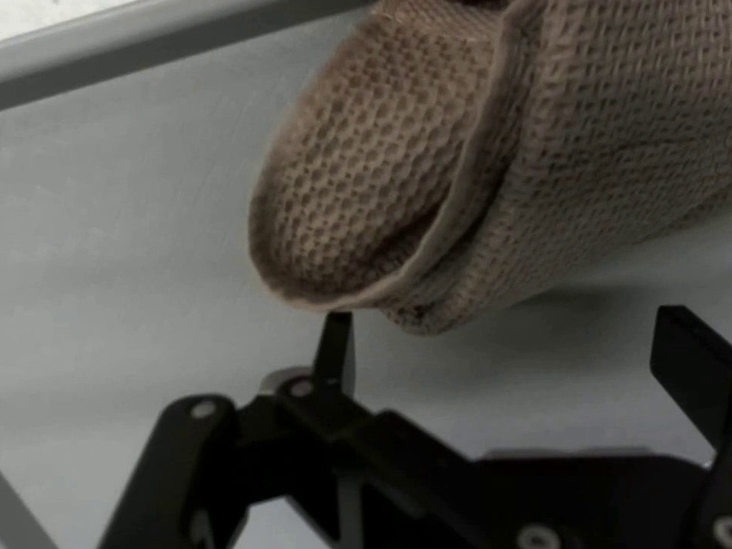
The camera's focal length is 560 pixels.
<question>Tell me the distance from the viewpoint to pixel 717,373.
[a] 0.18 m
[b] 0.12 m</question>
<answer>b</answer>
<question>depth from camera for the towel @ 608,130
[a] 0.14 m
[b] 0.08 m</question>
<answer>a</answer>
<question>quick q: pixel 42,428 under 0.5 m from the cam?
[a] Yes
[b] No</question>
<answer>a</answer>
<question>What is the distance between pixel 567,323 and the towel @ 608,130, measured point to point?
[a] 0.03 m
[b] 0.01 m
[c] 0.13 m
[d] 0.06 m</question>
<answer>c</answer>
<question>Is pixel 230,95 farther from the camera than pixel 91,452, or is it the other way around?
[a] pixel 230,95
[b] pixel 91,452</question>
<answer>b</answer>
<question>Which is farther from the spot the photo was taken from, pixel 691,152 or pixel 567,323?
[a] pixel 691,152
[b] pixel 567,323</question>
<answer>b</answer>
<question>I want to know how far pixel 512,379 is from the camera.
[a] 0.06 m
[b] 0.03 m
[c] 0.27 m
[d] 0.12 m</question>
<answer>c</answer>
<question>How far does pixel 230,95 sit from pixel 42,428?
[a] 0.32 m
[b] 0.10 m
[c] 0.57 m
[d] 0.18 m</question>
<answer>d</answer>
